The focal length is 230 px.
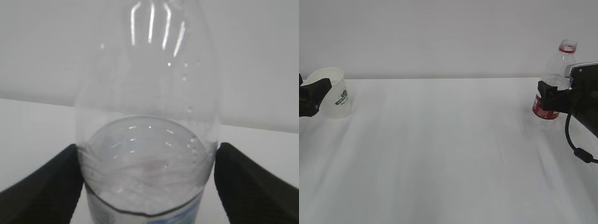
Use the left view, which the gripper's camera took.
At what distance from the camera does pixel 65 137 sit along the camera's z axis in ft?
0.986

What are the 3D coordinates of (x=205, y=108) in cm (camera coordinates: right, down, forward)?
(8.1, 0.7, 33.8)

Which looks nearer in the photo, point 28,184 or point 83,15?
point 28,184

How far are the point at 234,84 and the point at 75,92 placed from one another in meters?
0.239

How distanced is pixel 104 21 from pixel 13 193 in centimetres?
26.6

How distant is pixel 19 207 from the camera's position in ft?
0.212

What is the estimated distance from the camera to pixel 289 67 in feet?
0.988

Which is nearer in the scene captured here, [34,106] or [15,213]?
[15,213]

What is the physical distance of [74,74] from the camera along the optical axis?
1.130 ft

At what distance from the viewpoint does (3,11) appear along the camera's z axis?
11.94 inches

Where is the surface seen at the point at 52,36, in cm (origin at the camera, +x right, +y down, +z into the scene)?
(-13.4, -9.1, 31.6)

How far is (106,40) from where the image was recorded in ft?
1.032

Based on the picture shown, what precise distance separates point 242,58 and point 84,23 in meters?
0.211

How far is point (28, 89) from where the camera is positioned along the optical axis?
0.370 metres

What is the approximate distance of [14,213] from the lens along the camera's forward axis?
62mm

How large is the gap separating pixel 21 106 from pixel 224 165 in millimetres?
341

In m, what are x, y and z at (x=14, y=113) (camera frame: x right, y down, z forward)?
(-0.198, 0.014, 0.337)

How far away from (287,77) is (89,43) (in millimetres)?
272

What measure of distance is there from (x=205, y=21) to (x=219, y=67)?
6.6 cm

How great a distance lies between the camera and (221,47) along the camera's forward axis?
0.974 feet

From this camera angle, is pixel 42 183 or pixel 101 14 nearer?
pixel 42 183
